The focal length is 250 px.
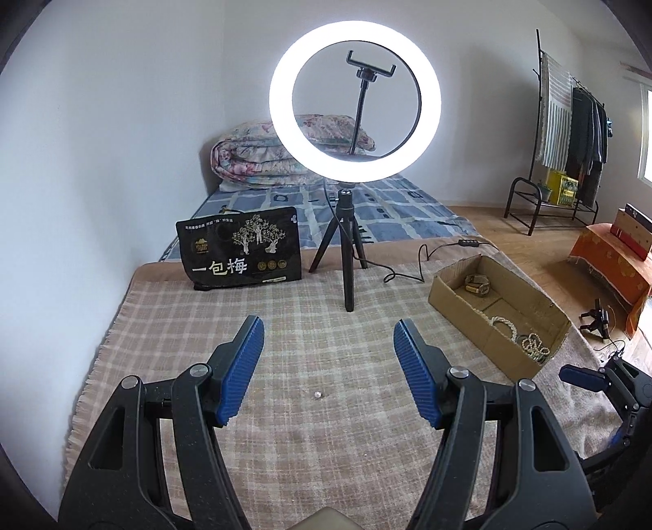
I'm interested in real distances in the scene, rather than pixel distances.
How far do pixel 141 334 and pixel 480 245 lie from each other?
845 millimetres

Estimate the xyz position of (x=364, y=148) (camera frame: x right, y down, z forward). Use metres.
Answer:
(0.172, -0.499, 1.066)

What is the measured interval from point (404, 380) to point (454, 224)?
645mm

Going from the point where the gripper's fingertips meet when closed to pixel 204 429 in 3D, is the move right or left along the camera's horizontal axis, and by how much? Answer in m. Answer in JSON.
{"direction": "left", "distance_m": 0.033}

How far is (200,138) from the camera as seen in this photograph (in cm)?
91.1

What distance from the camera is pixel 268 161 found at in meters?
1.027

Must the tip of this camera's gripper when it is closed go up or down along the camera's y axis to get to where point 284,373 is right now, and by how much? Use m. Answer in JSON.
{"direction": "down", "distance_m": 0.125}

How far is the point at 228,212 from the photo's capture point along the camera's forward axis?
0.882 meters

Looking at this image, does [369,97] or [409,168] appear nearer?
[369,97]

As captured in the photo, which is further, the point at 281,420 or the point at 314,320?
the point at 314,320

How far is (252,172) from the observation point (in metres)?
1.021

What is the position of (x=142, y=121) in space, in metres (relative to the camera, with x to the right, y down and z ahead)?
(-0.492, -0.362, 0.457)

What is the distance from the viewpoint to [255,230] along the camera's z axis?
444 mm

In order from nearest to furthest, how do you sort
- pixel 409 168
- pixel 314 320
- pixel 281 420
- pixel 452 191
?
1. pixel 281 420
2. pixel 314 320
3. pixel 409 168
4. pixel 452 191

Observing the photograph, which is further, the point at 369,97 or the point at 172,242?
the point at 369,97

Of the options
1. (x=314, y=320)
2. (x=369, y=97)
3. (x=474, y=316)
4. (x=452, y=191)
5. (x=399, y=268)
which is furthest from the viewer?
(x=452, y=191)

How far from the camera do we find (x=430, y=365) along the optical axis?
3.01 inches

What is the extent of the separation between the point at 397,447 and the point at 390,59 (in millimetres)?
508

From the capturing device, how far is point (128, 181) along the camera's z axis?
0.441 metres

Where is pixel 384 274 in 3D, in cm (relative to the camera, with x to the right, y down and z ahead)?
(12.1, 3.5, 51.7)

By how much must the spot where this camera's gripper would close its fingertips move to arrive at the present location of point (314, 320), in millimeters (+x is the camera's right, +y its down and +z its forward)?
(-21, 70, 280)

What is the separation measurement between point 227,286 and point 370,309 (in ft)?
0.906

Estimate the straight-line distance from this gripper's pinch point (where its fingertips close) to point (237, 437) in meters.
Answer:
0.232

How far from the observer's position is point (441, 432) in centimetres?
23.1

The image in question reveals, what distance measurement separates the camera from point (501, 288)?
430mm

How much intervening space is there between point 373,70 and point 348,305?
1.242 feet

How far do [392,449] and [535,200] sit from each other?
200.3 centimetres
